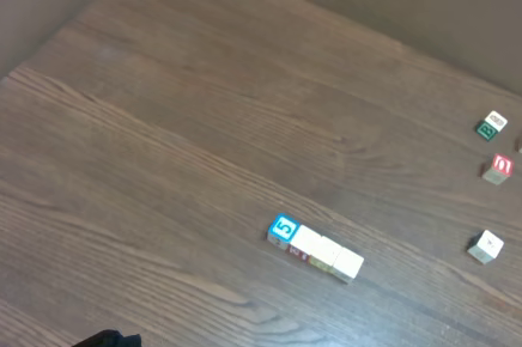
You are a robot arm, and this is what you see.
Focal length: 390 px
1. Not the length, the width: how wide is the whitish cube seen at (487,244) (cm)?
3.9 cm
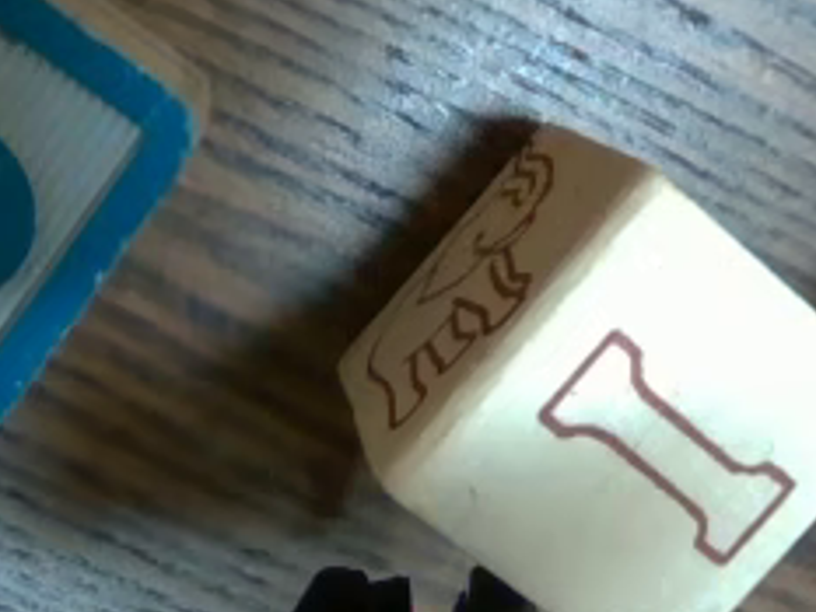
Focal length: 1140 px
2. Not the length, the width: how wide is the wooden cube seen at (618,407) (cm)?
3.7 cm
